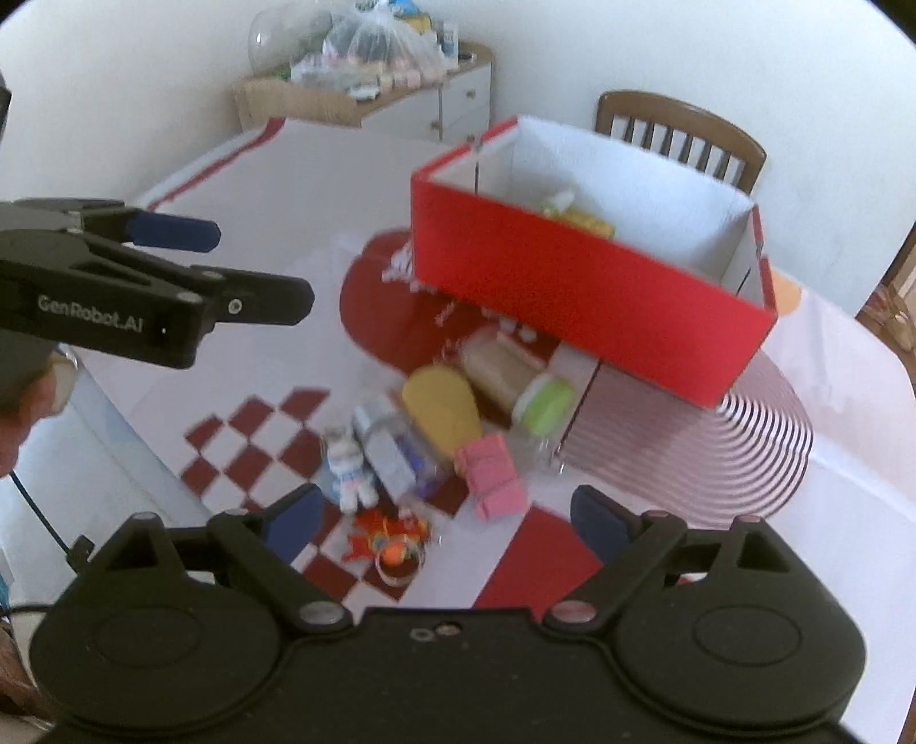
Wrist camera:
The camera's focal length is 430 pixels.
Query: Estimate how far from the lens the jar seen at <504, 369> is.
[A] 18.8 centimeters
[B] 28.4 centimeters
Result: [B]
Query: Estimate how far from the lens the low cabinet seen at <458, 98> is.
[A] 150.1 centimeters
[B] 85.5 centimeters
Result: [B]
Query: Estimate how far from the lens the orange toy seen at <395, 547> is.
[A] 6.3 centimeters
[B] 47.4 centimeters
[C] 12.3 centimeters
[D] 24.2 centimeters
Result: [D]
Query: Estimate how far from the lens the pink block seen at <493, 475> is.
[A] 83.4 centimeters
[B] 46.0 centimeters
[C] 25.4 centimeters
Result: [C]
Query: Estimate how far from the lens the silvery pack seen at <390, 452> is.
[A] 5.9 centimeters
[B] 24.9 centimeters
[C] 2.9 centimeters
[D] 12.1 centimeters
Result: [B]
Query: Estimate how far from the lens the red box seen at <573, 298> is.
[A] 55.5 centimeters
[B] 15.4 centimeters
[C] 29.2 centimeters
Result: [C]
